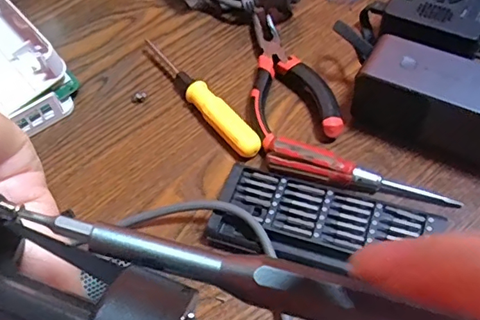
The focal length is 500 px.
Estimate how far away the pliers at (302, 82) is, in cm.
42.6
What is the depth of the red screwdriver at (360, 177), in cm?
36.5
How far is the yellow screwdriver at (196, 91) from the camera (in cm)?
42.1
